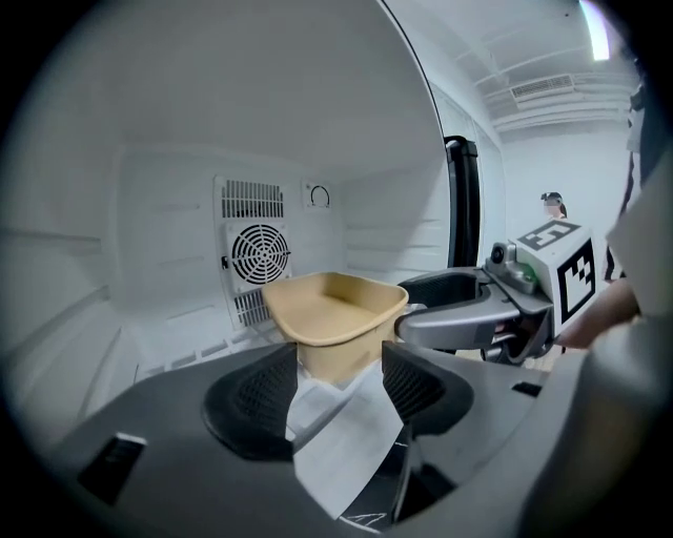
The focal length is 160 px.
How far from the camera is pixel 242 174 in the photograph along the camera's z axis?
172 mm

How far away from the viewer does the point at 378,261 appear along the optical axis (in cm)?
29.5

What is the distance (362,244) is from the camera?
0.309m

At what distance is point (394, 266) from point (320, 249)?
141 mm

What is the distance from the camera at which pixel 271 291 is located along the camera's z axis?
0.151 m

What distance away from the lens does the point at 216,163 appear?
142 mm

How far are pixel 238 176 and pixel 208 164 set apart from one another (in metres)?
0.040

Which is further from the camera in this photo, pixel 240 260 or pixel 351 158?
pixel 351 158

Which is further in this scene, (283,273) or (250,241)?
(283,273)

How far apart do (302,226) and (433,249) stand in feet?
0.716

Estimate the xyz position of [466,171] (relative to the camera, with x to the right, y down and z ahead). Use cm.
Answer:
(20.0, -15.2, 18.9)

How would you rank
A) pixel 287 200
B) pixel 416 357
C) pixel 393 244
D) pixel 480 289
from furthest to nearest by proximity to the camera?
pixel 393 244 → pixel 287 200 → pixel 480 289 → pixel 416 357

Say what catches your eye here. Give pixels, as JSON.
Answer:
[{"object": "tan container", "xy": [333, 314]}]

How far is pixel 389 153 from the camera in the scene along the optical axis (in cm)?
18.9

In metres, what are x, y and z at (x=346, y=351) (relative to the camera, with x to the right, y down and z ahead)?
(0.004, 0.053, 0.094)

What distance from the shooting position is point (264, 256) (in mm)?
201

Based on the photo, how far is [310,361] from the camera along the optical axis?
9.4cm

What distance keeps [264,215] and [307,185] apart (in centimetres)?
9.9
